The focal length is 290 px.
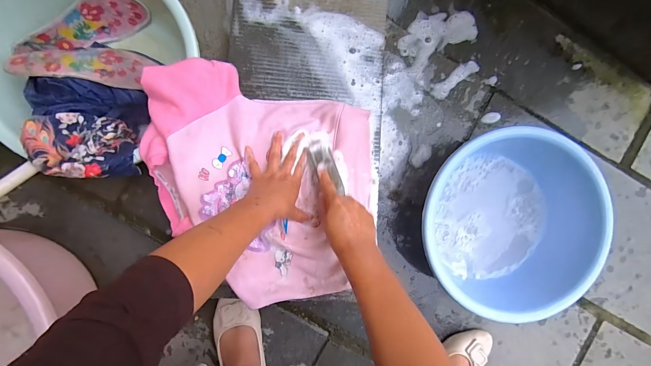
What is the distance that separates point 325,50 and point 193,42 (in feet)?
0.78

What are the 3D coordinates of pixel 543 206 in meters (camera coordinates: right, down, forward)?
(0.472, 0.050, 0.635)

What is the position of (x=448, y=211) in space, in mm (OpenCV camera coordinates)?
(265, 62, 629)

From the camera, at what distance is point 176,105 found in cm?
47.9

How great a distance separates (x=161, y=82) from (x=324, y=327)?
1.846ft

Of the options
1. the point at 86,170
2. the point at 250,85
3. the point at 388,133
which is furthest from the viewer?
the point at 388,133

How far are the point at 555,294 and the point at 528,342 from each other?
177 millimetres

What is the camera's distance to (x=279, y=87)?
562 mm

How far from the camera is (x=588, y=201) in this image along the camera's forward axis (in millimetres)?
560

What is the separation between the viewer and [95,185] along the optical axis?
59.2 cm

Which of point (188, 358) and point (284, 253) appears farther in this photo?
point (188, 358)

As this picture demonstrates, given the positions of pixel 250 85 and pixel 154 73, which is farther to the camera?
pixel 250 85

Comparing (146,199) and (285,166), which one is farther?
(146,199)

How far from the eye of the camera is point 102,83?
0.50 metres

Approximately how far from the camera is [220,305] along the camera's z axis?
584 millimetres

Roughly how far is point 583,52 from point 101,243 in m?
1.15

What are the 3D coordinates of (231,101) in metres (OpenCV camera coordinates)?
(-0.169, -0.147, 0.527)

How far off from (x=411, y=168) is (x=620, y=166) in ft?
1.65

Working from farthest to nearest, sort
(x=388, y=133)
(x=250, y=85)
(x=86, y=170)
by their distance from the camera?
(x=388, y=133) > (x=250, y=85) > (x=86, y=170)

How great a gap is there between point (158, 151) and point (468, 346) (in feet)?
2.31

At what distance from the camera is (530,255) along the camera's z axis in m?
0.64

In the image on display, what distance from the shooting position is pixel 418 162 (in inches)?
25.15

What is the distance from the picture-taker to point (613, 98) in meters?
0.69
